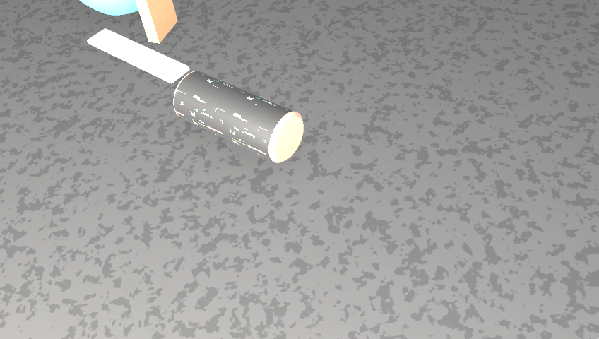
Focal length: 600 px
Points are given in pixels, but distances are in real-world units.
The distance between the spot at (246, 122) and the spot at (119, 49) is 26.5 cm.
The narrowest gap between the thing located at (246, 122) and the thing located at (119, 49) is 5.9 cm.
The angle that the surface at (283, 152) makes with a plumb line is 0°.
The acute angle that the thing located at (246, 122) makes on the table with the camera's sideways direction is 36°.
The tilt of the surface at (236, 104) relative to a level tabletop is 17°.
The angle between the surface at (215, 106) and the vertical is 50°.
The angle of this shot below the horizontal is 47°.
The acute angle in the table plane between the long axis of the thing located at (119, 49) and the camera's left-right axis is 38°.
